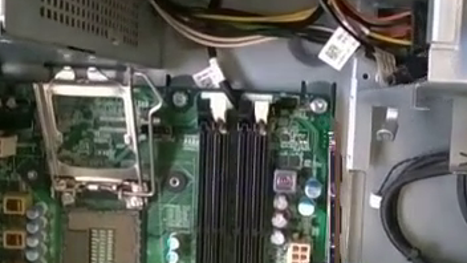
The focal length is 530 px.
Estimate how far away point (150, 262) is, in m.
0.279
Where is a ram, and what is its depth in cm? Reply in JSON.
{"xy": [333, 198], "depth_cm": 28.1}
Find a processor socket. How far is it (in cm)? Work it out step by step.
Pixel: (98, 239)
Edges: (64, 246), (140, 250)
Size in the image = √((140 - 64)² + (250 - 246)²) = 76 px
True size ≈ 4.0 cm
Depth = focal length · true size / size in the image = 530 · 4.0 / 76 = 27.9 cm
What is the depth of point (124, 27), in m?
0.223
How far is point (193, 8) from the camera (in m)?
0.263
